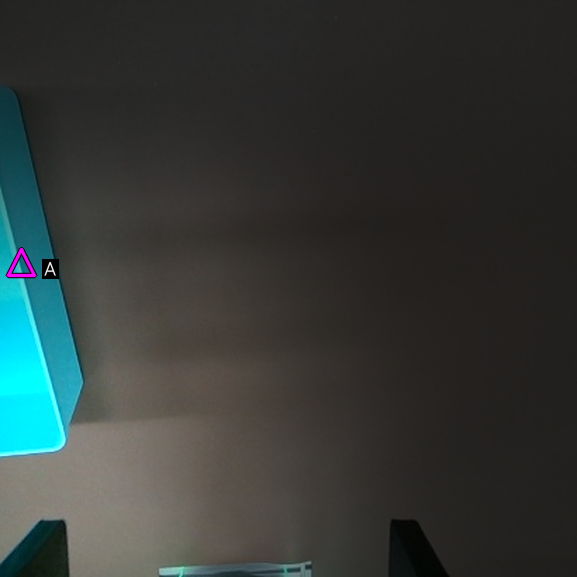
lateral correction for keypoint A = Left: 7 in.
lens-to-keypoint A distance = 17 in.
